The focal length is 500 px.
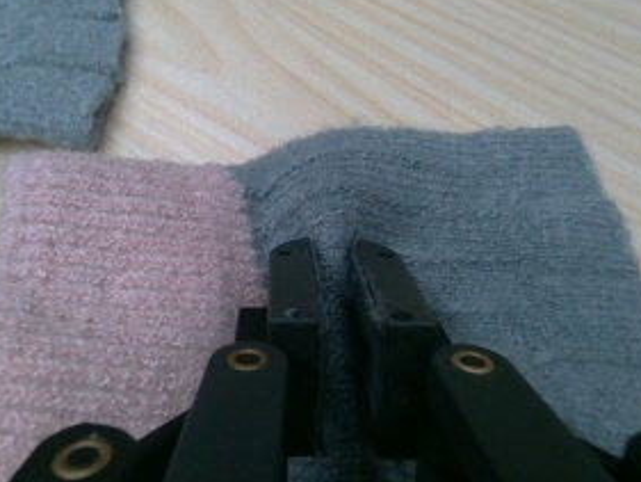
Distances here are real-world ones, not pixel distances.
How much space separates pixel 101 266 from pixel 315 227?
0.044 m

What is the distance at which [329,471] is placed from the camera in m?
0.084

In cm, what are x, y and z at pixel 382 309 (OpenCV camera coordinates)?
(0.9, 1.1, 7.8)

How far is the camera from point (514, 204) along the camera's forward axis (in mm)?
118

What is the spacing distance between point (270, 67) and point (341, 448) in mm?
113

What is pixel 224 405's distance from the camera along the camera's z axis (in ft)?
0.192

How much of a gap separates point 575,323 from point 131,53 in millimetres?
141

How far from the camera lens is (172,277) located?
97 millimetres

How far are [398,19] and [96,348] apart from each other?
13.8 centimetres

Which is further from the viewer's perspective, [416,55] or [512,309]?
[416,55]

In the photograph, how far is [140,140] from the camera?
13.7cm

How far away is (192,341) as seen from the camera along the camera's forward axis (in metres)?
0.092

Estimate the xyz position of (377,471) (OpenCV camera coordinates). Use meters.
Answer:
(0.010, 0.039, 0.085)

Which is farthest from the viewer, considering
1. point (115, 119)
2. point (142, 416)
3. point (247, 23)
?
point (247, 23)

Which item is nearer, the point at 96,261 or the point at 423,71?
the point at 96,261

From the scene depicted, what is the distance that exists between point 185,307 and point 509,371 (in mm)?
58

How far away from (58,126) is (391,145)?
0.085 m

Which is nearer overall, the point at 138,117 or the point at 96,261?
the point at 96,261

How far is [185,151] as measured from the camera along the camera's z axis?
0.136 meters

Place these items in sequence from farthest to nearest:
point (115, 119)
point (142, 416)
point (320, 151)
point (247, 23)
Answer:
point (247, 23) → point (115, 119) → point (320, 151) → point (142, 416)

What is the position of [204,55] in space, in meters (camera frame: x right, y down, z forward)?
(-0.036, -0.058, 0.153)

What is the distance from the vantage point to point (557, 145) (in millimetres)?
138

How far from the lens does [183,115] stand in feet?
0.465
